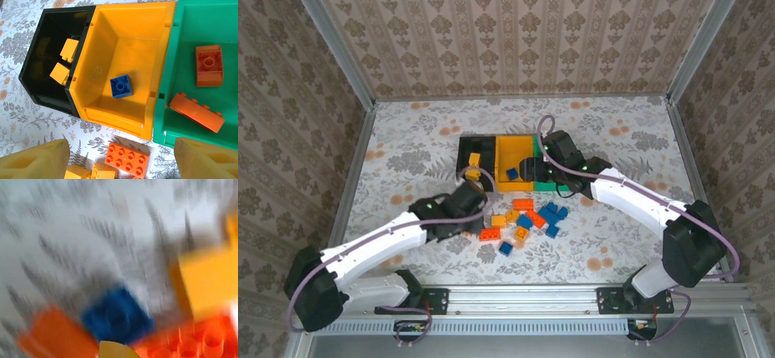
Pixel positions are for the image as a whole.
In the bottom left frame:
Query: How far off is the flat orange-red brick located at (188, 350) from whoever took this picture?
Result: around 6.5 inches
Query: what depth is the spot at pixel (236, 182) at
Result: around 7.6 inches
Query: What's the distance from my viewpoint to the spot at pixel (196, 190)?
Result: around 7.5 inches
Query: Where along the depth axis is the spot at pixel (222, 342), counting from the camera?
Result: around 6.5 inches
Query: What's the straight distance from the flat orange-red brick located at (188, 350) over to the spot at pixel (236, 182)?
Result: around 4.6 inches
